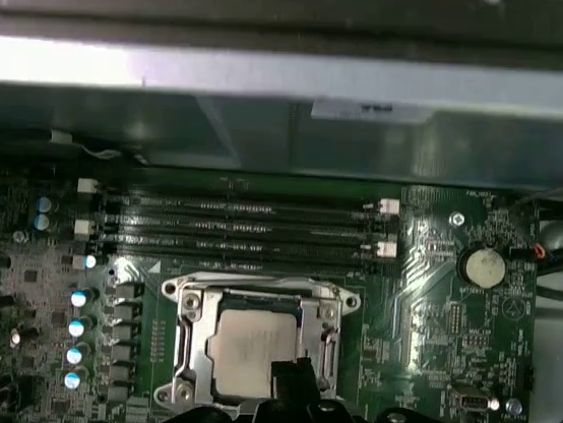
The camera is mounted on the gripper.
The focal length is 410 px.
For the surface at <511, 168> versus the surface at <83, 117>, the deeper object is the surface at <511, 168>.
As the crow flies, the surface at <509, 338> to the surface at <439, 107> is 192 mm.
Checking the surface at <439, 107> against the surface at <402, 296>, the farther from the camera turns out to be the surface at <402, 296>.
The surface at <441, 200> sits 213 mm from the camera.
